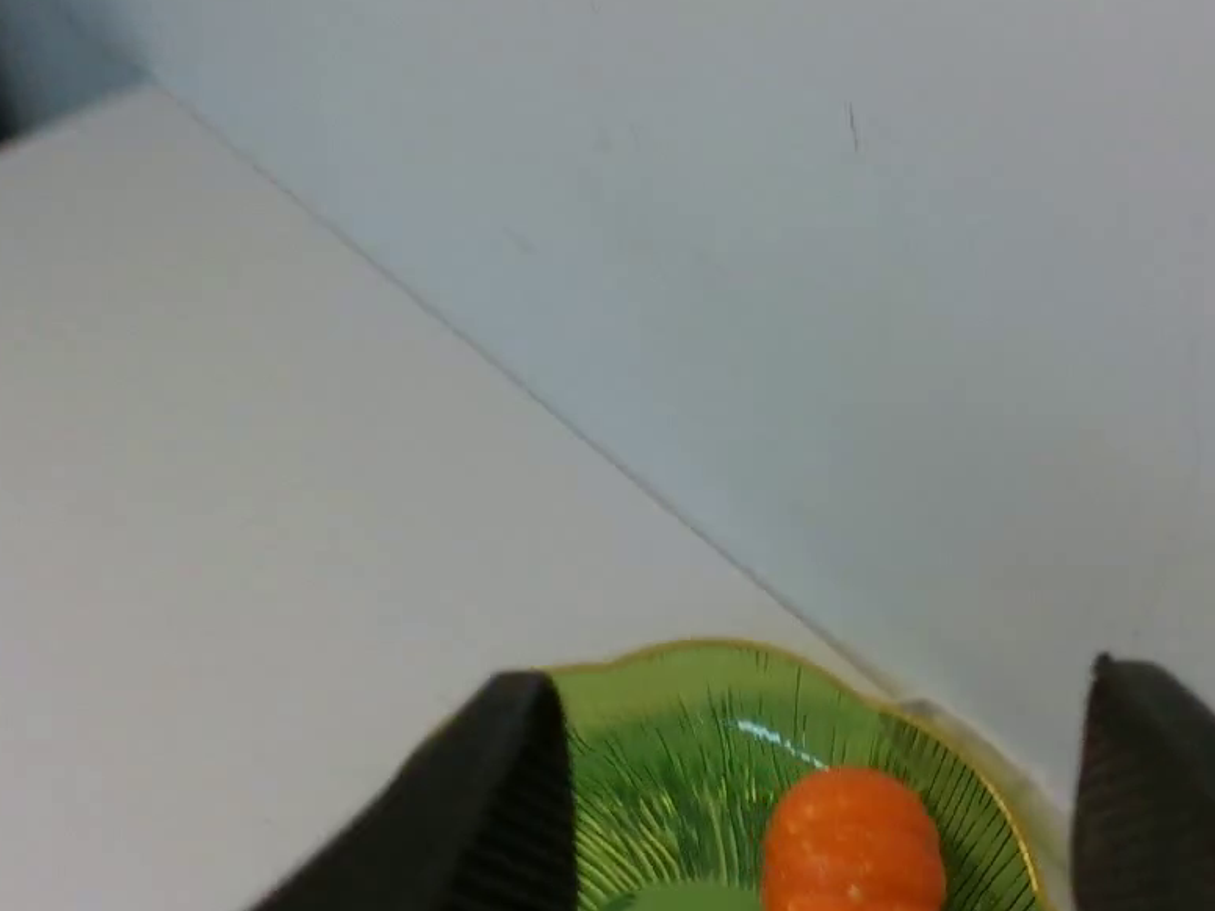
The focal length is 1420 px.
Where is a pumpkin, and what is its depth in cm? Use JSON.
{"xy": [852, 853], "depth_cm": 41.5}
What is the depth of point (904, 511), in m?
0.437
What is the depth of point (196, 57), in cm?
60.7
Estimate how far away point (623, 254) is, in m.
0.457
